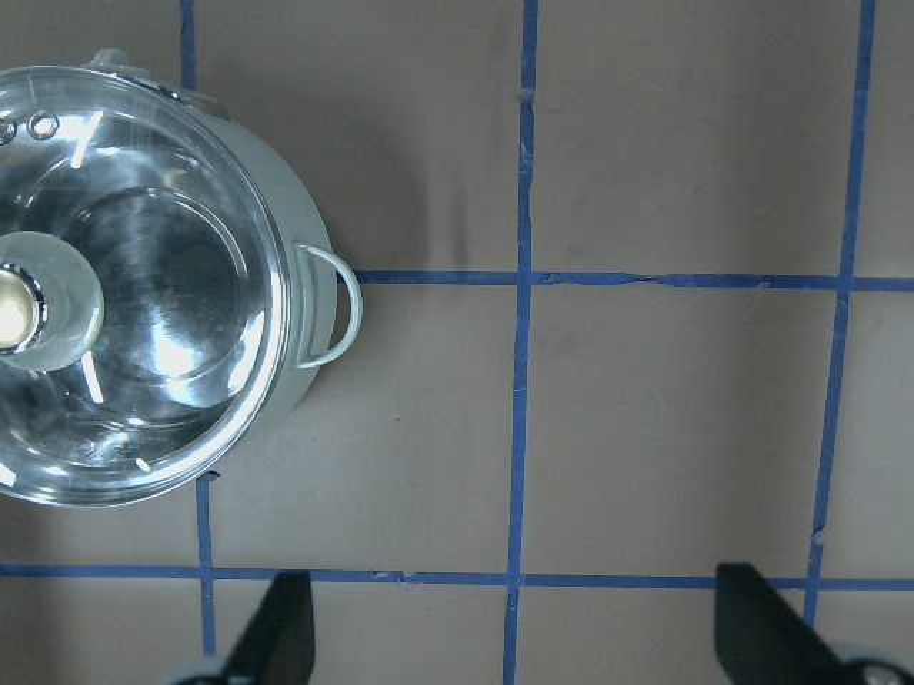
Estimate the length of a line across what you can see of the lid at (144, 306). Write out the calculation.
Real size: about 22.6 cm
Opposite edges: (144, 87), (144, 495)
Size in the image = 495 - 87 = 408 px
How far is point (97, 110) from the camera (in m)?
0.362
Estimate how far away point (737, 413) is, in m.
0.499
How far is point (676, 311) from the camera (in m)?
0.489
